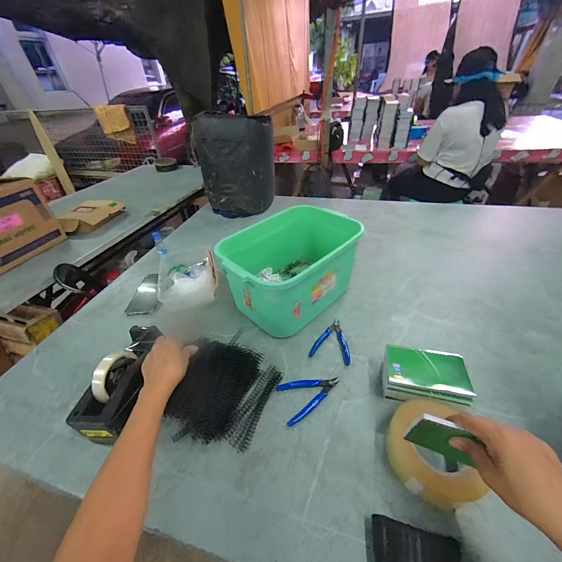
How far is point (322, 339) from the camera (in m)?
0.58
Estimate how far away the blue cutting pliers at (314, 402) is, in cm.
48.7
